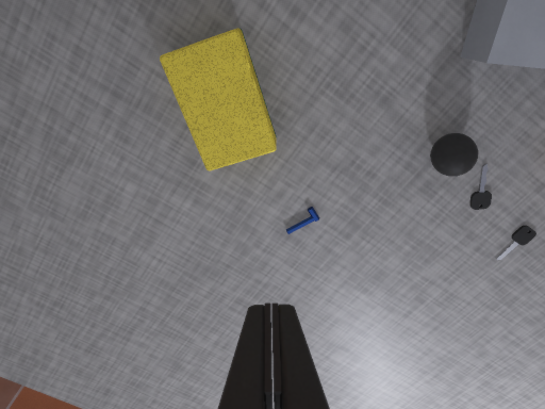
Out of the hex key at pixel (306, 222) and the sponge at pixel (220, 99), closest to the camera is the sponge.
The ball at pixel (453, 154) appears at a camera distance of 35cm.
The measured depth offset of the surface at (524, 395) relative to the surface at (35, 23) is 23cm.
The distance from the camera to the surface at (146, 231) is 43cm.
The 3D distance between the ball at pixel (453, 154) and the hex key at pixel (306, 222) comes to 16cm.
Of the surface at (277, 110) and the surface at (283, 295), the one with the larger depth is the surface at (283, 295).
